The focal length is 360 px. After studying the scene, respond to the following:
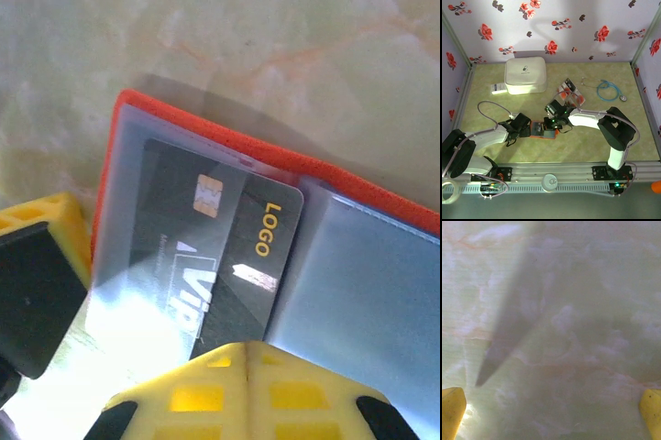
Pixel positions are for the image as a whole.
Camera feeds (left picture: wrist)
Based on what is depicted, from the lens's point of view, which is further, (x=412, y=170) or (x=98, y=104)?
(x=98, y=104)

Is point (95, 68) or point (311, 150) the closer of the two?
point (311, 150)

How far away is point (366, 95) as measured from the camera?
0.087m

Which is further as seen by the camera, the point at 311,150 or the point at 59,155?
the point at 59,155

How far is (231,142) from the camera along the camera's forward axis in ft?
0.337

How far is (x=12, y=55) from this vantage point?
0.557 feet

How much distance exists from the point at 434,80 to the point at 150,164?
80 mm

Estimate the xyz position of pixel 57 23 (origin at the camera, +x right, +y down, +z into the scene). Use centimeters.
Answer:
(-6.6, -8.0, 14.8)

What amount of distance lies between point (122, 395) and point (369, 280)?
6.1 centimetres

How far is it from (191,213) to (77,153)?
0.077 m

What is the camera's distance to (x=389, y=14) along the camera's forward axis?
0.264ft

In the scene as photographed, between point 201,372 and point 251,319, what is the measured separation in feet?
0.111

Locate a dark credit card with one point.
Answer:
(246,247)

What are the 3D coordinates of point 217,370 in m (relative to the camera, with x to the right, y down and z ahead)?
(0.000, 0.032, 0.075)

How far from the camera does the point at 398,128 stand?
0.084m

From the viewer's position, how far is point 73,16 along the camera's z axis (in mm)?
141

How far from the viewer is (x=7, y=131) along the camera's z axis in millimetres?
185

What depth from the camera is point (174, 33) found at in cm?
11.6
